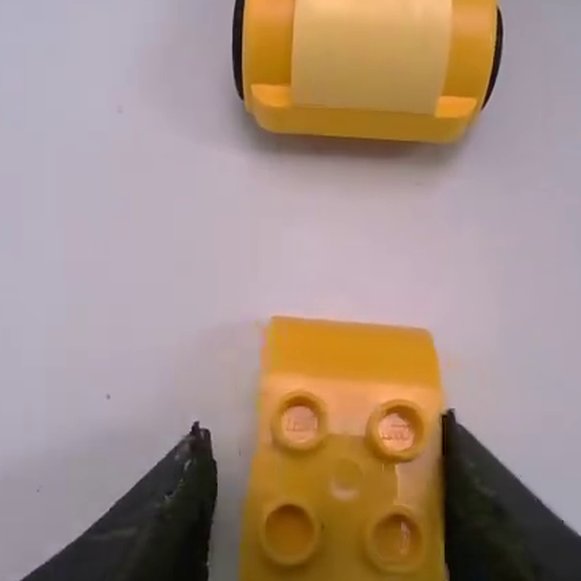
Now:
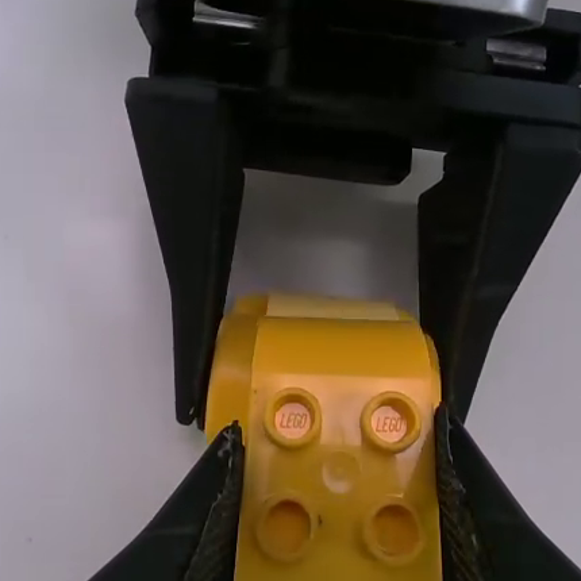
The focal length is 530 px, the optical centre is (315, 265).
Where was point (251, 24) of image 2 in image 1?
out of view
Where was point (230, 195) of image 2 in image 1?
moved
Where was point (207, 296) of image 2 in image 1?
moved
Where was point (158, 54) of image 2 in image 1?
moved
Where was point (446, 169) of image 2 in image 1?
moved
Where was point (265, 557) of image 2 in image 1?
moved
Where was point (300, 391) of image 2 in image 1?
moved
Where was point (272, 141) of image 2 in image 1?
out of view
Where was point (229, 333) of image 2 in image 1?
moved
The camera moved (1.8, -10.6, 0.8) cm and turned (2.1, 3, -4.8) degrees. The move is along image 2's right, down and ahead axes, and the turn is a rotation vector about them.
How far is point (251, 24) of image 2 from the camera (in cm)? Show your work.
Same point in image 1: out of view, so can't triangulate
Depth by eye: about 11.3 cm
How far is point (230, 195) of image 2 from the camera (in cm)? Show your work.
Same point in image 1: it moved, so can't triangulate
Depth by eye: about 12.4 cm
